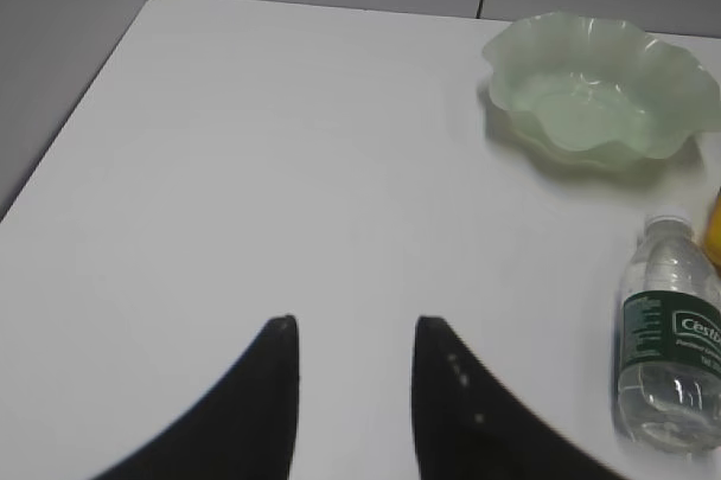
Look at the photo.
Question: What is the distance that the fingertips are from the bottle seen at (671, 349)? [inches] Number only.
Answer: 10.9

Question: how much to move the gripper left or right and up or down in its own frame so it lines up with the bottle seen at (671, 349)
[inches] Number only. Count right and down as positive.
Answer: (7.0, 4.7)

